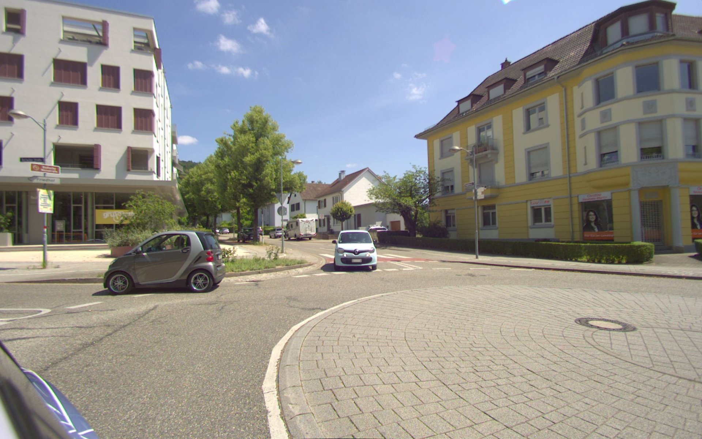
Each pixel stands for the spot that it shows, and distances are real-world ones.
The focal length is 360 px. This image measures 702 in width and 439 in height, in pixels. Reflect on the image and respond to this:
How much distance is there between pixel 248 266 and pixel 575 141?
21.0 m

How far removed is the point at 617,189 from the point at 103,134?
33.2 meters

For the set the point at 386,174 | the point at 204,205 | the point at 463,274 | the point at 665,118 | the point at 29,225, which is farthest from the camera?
the point at 204,205

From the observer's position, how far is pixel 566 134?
23249mm

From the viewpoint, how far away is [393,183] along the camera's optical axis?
3401 cm

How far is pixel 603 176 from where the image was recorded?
20607 mm

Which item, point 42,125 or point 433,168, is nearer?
point 42,125

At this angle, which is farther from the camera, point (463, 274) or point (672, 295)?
point (463, 274)

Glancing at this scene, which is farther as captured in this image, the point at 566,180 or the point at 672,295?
the point at 566,180

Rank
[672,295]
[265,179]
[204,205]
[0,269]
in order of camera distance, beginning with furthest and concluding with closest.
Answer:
[204,205], [265,179], [0,269], [672,295]

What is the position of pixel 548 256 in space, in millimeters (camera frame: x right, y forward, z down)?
(10024, 17999, 1845)

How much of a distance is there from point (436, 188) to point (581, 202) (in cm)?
1078

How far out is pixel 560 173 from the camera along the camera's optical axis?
23544 mm

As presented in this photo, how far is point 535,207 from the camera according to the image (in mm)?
25579

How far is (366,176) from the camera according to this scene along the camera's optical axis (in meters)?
55.3

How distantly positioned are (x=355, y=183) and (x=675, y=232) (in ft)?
129

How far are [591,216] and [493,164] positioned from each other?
846 centimetres

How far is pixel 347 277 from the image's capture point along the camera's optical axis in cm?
1224

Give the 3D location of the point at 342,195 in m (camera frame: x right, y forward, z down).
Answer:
(-0.49, 53.73, -3.24)

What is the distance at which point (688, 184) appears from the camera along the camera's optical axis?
18.9 metres

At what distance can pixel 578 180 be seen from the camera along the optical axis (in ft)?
73.6

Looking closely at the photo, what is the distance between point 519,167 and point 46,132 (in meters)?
32.8

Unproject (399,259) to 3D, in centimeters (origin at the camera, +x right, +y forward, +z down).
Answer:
(288, 1964, 217)
